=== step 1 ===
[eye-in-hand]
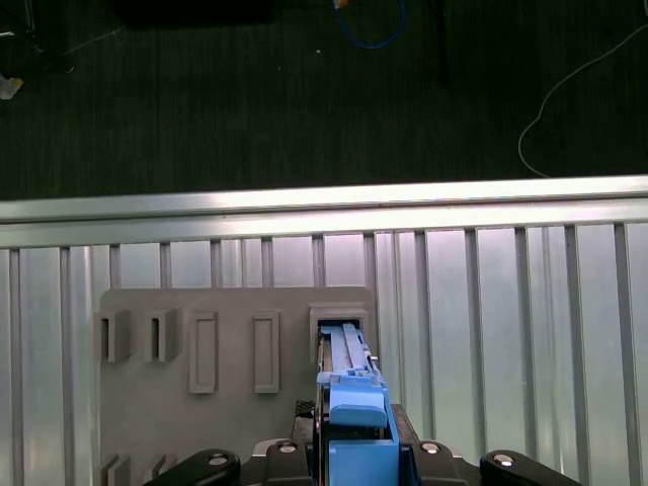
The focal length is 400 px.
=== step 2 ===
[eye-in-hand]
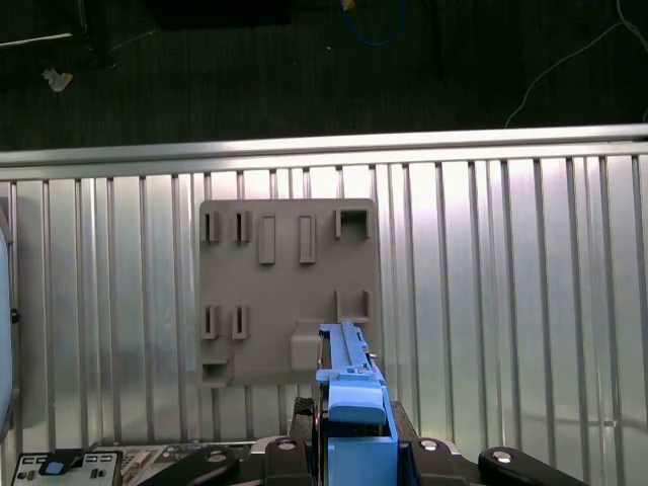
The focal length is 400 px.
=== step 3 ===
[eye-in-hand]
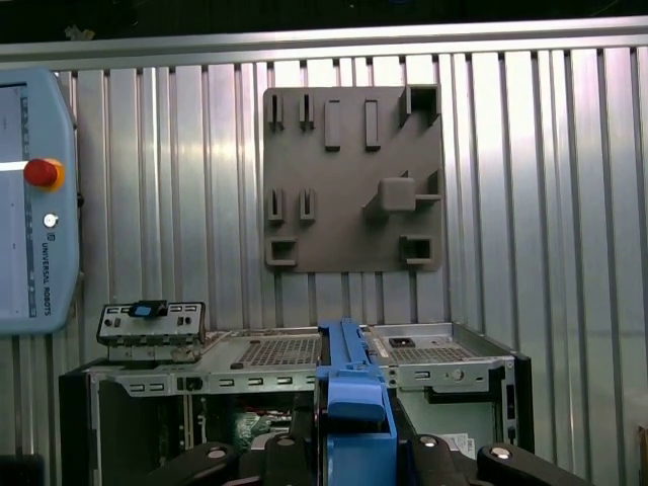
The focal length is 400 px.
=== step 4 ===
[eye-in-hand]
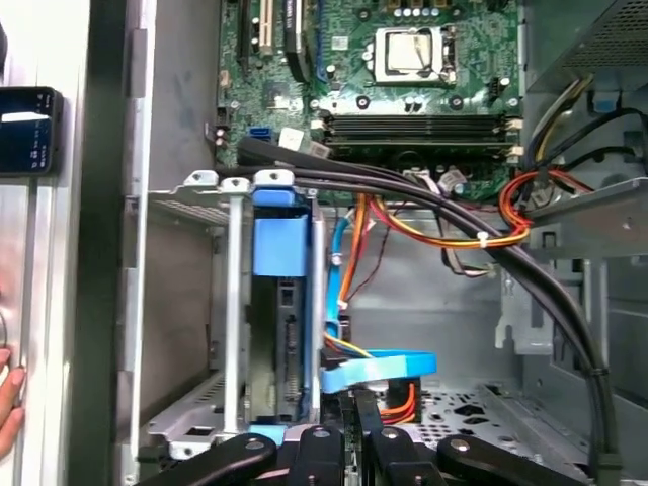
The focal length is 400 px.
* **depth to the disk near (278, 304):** 18 centimetres.
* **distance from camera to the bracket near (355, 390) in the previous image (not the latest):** 13 centimetres.
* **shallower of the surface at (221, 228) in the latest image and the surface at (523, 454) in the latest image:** The surface at (523, 454) in the latest image.
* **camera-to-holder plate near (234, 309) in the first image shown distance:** 30 centimetres.
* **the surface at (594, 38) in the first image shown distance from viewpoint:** 117 centimetres.
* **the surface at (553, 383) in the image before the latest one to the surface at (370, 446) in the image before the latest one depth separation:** 35 centimetres.
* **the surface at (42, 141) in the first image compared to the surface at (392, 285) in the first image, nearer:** The surface at (392, 285) in the first image.
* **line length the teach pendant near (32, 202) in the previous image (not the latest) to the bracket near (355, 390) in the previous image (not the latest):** 46 centimetres.
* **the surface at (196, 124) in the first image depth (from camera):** 113 centimetres.
